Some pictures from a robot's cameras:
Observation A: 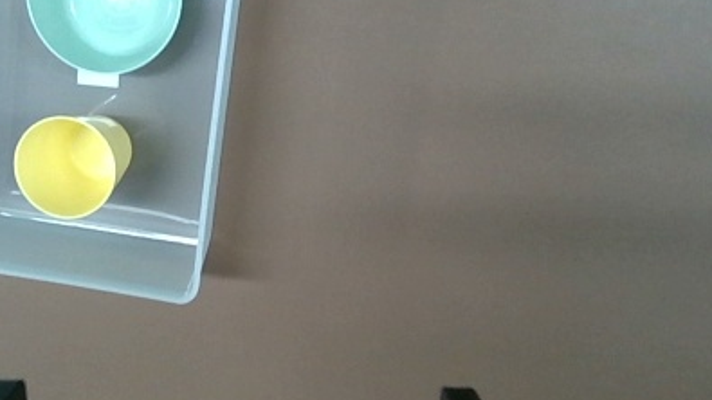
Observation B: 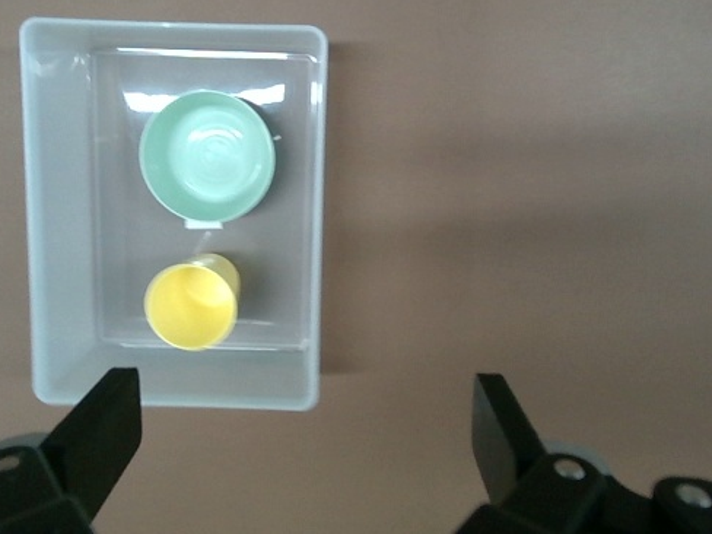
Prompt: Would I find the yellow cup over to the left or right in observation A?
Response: Left.

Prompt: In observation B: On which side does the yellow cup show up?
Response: Left.

